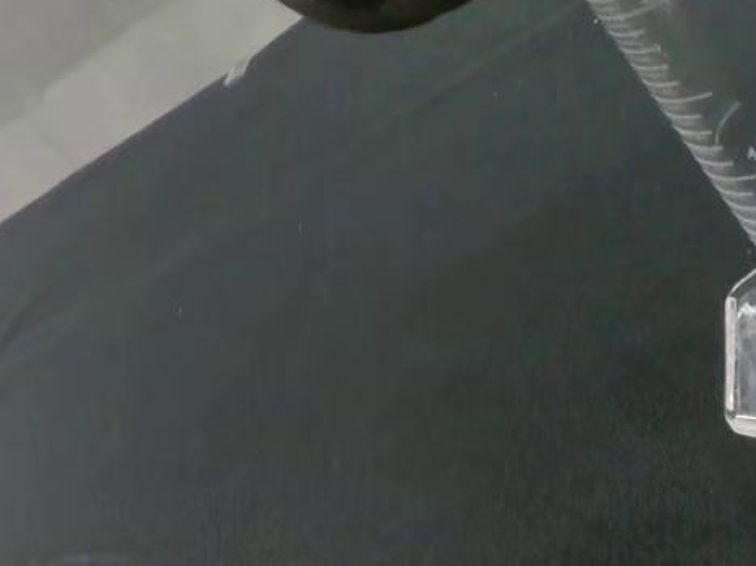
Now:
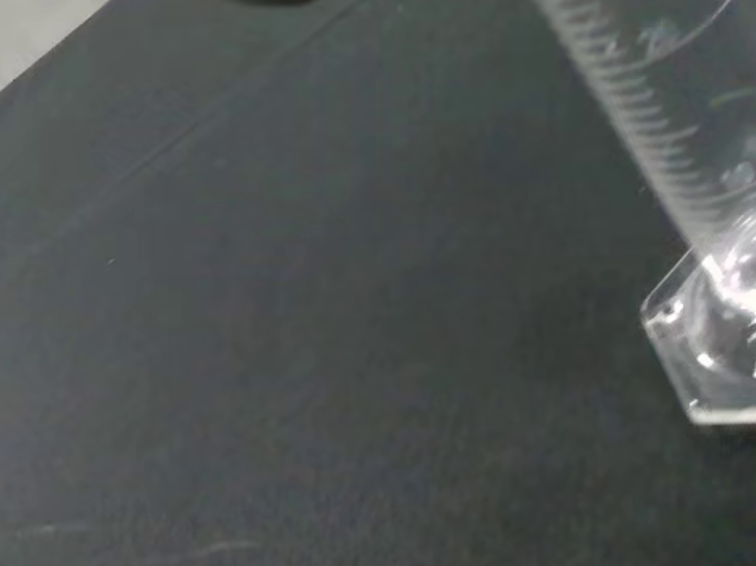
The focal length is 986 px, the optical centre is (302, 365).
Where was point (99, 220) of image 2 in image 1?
[170, 277]
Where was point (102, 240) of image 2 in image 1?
[171, 294]
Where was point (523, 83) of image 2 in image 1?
[622, 158]
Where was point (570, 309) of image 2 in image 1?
[667, 362]
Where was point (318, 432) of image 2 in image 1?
[382, 473]
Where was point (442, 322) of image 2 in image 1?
[525, 372]
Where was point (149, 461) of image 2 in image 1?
[198, 497]
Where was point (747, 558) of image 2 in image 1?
out of view
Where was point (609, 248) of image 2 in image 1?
[712, 306]
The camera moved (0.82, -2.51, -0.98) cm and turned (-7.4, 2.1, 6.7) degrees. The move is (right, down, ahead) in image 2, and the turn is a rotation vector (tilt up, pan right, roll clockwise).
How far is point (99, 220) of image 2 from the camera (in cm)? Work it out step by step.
In image 1: (170, 277)
Lens distortion: small
With the camera's turn undone = (170, 277) rotated by (7.4, -2.1, -6.7) degrees = (113, 165)
Disparity in y = 165 − 220 = -55 px
Pixels from centre = 165 − 365 = -200 px
Depth = (focal length × move down − pixels from centre × move ahead) / disparity = (986 × (-2.51) − (-200) × (-0.98)) / (-55) = (-2474.86 − 196) / (-55) = -2670.86 / (-55) = 48.6 cm
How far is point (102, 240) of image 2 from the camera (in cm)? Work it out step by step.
In image 1: (171, 294)
Lens distortion: small
With the camera's turn undone = (171, 294) rotated by (7.4, -2.1, -6.7) degrees = (116, 182)
Disparity in y = 182 − 240 = -58 px
Pixels from centre = 182 − 365 = -183 px
Depth = (focal length × move down − pixels from centre × move ahead) / disparity = (986 × (-2.51) − (-183) × (-0.98)) / (-58) = (-2474.86 − 179.34) / (-58) = -2654.2 / (-58) = 45.8 cm
